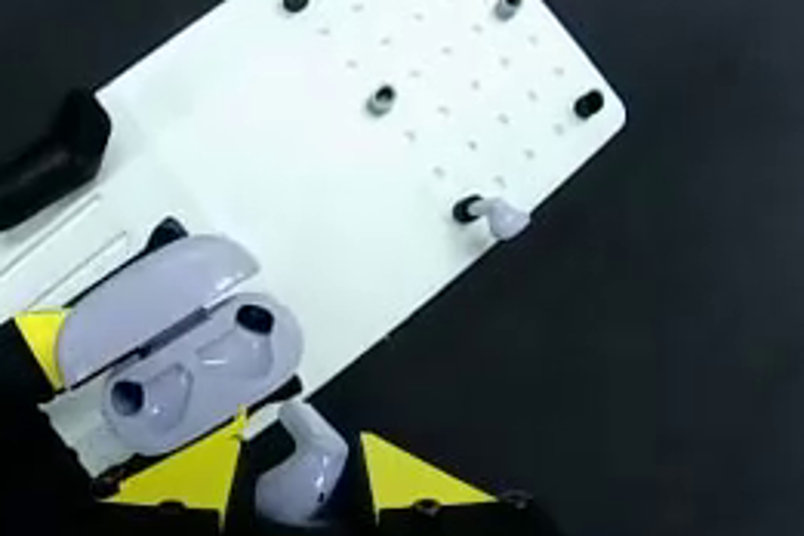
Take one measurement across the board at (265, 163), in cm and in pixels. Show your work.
Physical size: about 15.6 cm
Edges: (169, 45), (395, 325)
Size in the image = sqrt((395 - 169)^2 + (325 - 45)^2) = 360 px
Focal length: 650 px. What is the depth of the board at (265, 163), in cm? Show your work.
Distance from the camera = focal length * physical size / size in the image = 650 * 15.6 / 360 = 28.2 cm
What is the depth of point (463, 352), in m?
0.275
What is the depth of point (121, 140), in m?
0.269
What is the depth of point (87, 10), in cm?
27.9
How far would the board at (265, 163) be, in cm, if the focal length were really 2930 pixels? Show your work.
Distance from the camera = focal length * physical size / size in the image = 2930 * 15.6 / 360 = 127.0 cm
